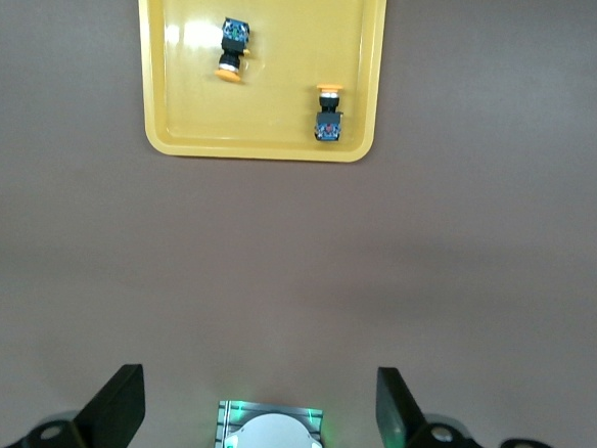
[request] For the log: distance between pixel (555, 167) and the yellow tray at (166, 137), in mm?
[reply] 609mm
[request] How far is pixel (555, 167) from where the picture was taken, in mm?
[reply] 632mm
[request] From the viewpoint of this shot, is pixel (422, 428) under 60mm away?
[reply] no
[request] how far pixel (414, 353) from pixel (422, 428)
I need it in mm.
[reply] 647mm
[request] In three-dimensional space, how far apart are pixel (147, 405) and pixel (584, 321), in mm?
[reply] 805mm
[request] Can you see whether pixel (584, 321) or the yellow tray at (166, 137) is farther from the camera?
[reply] pixel (584, 321)
